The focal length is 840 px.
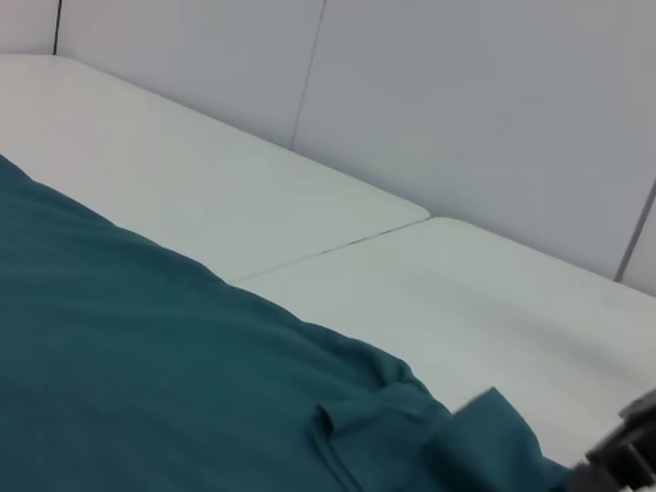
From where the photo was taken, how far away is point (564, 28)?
810 millimetres

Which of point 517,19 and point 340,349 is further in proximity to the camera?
point 517,19

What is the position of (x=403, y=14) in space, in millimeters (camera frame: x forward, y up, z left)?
(891, 244, -79)

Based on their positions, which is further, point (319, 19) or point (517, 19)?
point (319, 19)

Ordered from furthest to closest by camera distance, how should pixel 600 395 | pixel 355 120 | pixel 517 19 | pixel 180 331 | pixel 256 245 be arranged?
pixel 355 120 → pixel 517 19 → pixel 256 245 → pixel 600 395 → pixel 180 331

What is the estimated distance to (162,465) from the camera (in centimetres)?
38.4

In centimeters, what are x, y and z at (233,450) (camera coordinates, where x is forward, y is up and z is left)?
(40.7, -10.0, 4.6)

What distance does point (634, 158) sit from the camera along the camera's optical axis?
31.52 inches

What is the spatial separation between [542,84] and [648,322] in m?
0.250

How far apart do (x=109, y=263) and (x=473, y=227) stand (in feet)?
1.417

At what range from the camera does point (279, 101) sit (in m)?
0.991

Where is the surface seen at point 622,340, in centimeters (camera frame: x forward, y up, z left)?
(68.1, -7.5, -23.2)

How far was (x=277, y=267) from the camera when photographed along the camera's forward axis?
642mm

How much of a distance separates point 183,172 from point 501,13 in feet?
1.142

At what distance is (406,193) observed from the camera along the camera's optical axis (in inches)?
36.54

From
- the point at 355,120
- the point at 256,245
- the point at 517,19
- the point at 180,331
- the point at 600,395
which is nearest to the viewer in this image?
the point at 180,331

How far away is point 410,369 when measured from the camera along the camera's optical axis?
50.3 centimetres

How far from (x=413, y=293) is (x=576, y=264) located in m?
0.254

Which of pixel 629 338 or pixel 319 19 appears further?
pixel 319 19

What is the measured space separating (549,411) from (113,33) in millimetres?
806

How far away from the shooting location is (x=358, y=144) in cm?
94.8

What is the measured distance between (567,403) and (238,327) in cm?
21.7

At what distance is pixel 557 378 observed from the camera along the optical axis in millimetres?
583
